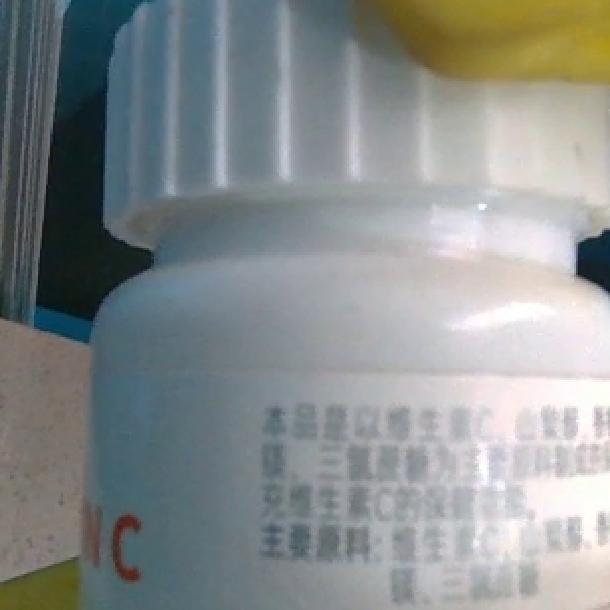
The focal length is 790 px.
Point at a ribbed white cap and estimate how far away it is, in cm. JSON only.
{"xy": [253, 87], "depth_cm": 5.1}
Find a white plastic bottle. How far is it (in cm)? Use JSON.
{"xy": [362, 536], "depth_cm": 4.5}
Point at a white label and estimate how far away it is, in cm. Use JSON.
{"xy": [356, 580], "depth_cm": 4.5}
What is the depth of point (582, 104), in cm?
5.5
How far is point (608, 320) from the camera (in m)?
0.056
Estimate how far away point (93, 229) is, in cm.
72.7
